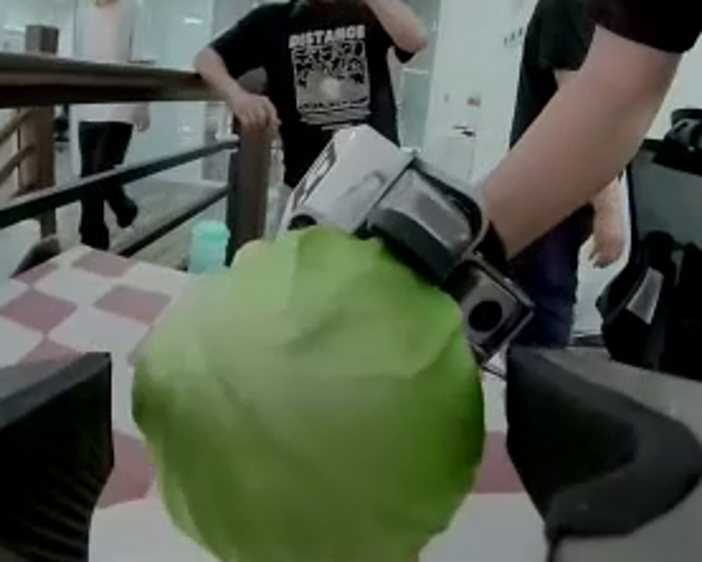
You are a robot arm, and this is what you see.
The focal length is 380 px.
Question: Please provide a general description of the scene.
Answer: The scene shows an indoor space in which a large green object sits between two dark gripper jaws, above a red and white checkered surface. An arm reaches in from the upper right beside a grey and black device, and several people are visible in the background near a railing.

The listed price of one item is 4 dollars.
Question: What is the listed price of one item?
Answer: The listed price of one item is 4 dollars.

Question: Need the camera-distance difference: the spot at (214, 241) minus the spot at (92, 413).
Answer: 539 millimetres

Question: What's the distance from my viewpoint to the railing at pixel (247, 181)?
Answer: 1339 millimetres

Question: What is the direct line distance between the spot at (155, 74) and the spot at (120, 363)?
Answer: 635 millimetres

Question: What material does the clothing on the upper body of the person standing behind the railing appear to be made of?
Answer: The clothing appears to be made of fabric.

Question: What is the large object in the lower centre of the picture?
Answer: It is a round, green, leafy object that resembles a head of lettuce or cabbage.

